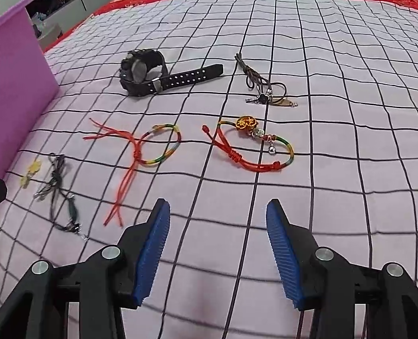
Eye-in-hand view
Query: Is the spot at pixel (341, 85) at a shallower depth than the spot at pixel (74, 84)? Answer yes or no.
Result: Yes
Query: Is the checked pink sheet at (355, 101) at a shallower depth than the spot at pixel (165, 53)? Answer yes or no.
Result: Yes
Query: Is the spot at pixel (203, 0) at a shallower depth than the gold bead at (246, 123)? Answer yes or no.
Result: No
Query: Is the spot at pixel (212, 262) at a shallower depth than the spot at pixel (195, 1)? Answer yes or no.
Result: Yes
